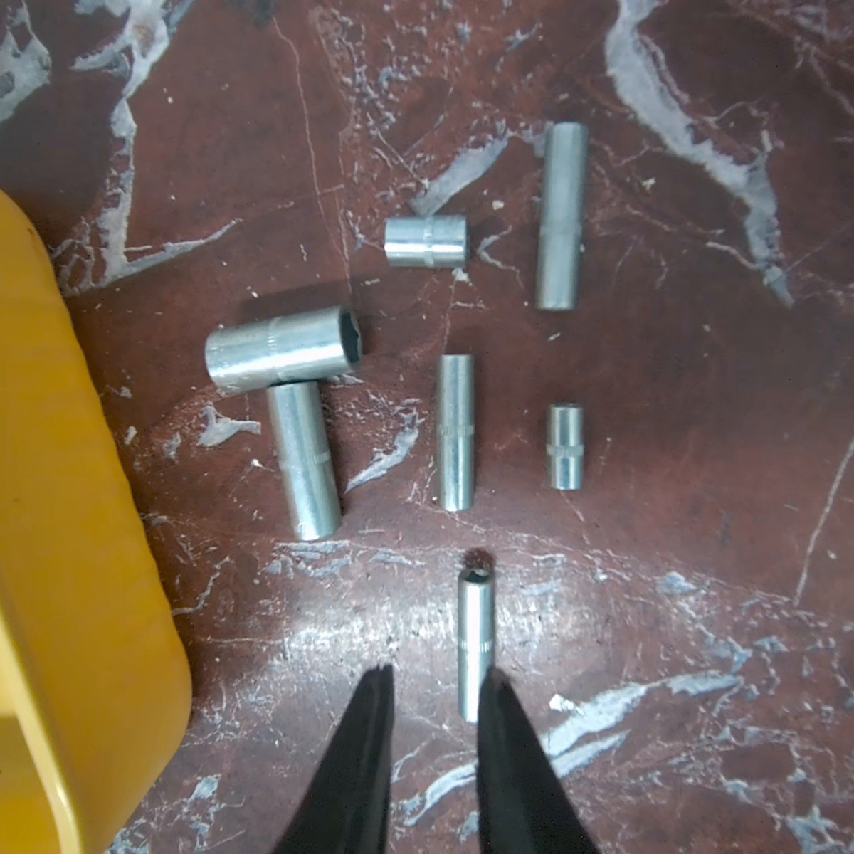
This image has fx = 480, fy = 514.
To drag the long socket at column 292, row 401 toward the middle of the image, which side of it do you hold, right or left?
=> right
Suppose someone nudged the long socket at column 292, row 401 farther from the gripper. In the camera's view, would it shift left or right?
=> left
